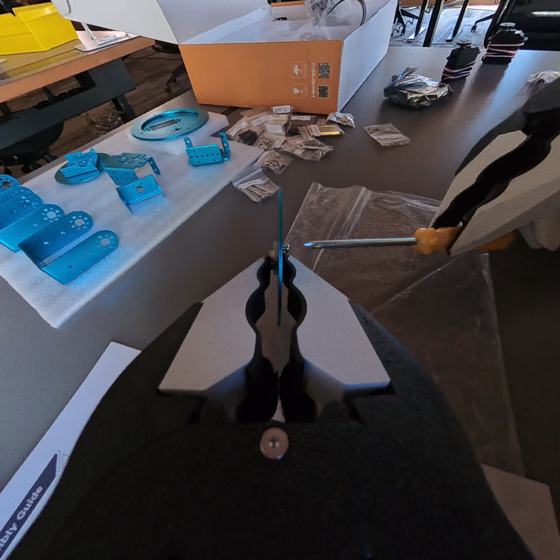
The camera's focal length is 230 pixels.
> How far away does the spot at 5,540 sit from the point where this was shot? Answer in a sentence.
Looking through the camera, the spot at 5,540 is about 12.8 centimeters away.
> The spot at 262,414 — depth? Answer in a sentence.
The camera is separated from the spot at 262,414 by 15.0 centimeters.
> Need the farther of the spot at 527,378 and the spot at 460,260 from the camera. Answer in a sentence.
Comparing the spot at 527,378 with the spot at 460,260, the object at greater depth is the spot at 460,260.
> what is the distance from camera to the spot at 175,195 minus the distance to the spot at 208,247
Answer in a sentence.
Along the optical axis, the spot at 175,195 is offset behind the spot at 208,247 by 5.1 centimeters.
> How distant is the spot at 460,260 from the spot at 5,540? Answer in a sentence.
The estimated distance from the spot at 460,260 to the spot at 5,540 is 35.0 centimeters.
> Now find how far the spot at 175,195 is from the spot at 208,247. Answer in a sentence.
In the real scene, the spot at 208,247 and the spot at 175,195 are separated by 10.3 centimeters, point to point.
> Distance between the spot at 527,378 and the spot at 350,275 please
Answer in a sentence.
The distance of the spot at 527,378 from the spot at 350,275 is about 12.8 centimeters.
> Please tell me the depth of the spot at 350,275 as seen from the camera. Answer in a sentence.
The image puts the spot at 350,275 at a depth of 20.4 centimeters.
